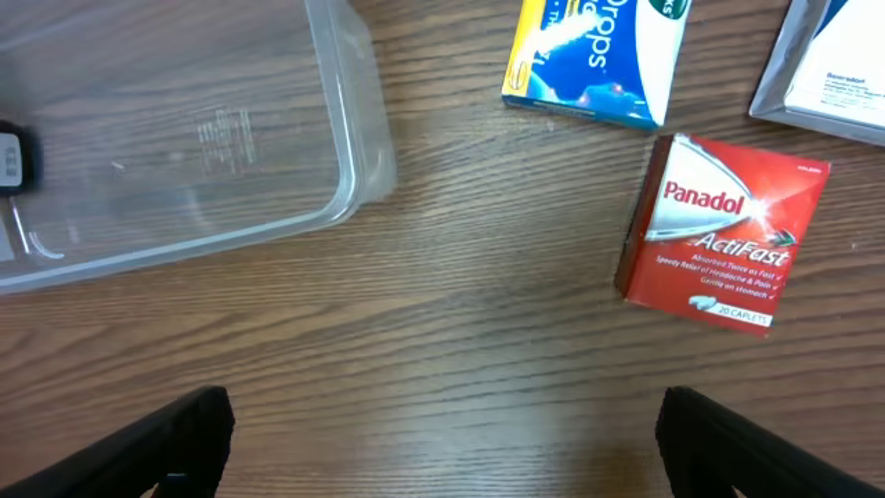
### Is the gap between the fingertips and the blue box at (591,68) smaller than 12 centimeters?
No.

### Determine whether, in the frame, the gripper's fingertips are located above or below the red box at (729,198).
In the frame, the gripper's fingertips are below the red box at (729,198).

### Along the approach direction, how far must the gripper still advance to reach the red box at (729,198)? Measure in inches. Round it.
Only counting the approach direction, the red box at (729,198) is forward of the fingertip plane by 5 inches.

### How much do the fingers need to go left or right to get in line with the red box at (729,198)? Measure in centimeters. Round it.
I need to move sideways to line up with the red box at (729,198), and the move is 14 centimeters right.

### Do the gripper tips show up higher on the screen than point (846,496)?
Yes.

